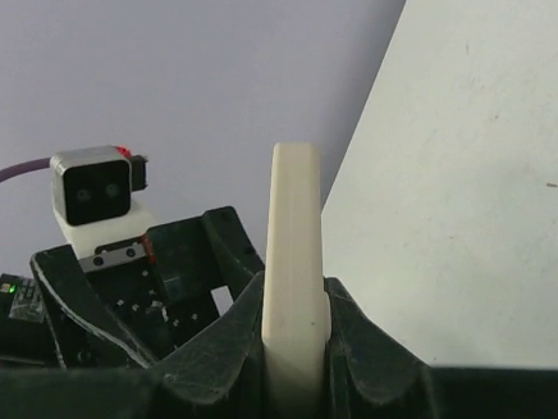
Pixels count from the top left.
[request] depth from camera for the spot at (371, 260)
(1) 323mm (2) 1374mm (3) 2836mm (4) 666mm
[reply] (4) 666mm
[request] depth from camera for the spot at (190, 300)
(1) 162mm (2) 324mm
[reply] (2) 324mm
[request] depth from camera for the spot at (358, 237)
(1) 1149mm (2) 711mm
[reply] (2) 711mm
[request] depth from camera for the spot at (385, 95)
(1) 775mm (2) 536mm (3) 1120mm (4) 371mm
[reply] (1) 775mm
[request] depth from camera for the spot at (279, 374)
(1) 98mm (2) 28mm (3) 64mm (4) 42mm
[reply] (1) 98mm
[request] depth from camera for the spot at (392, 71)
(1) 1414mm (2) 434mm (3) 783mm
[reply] (3) 783mm
